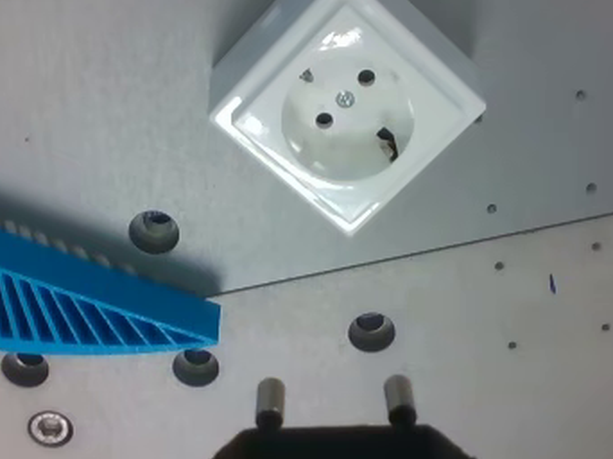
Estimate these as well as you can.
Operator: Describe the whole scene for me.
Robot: A white power socket and a blue ribbed piece rest on a grey metal surface with several holes in it. A seam runs across the surface between two plates. At the bottom edge, part of a dark gripper with two metal pins is visible.
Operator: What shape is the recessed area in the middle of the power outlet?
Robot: Round
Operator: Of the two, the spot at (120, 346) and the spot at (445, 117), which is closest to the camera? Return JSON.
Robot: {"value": "spot at (445, 117)"}
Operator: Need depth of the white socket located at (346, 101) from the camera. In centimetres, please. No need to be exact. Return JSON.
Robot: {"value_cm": 34}
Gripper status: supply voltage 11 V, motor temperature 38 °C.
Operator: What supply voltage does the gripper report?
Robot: The gripper reports a supply voltage of 11 V.
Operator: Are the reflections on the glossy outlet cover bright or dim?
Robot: Bright
